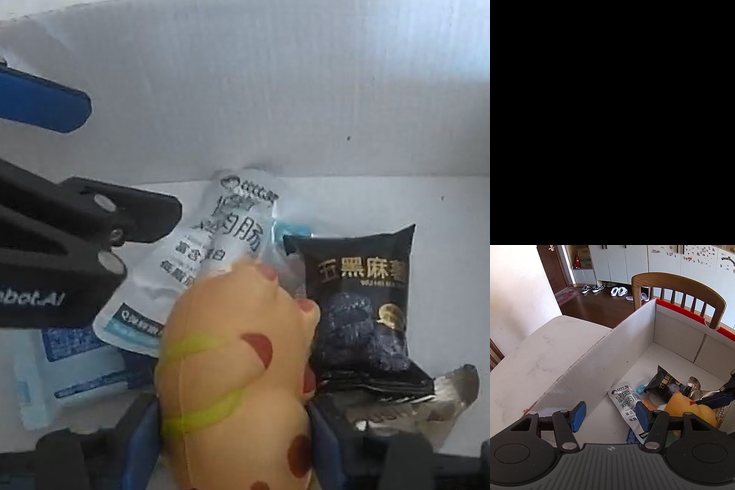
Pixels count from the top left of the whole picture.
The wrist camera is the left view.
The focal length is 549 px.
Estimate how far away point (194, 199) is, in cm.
27.2
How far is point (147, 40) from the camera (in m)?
0.204
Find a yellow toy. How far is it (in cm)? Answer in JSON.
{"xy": [235, 388], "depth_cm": 12.8}
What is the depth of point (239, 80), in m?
0.221
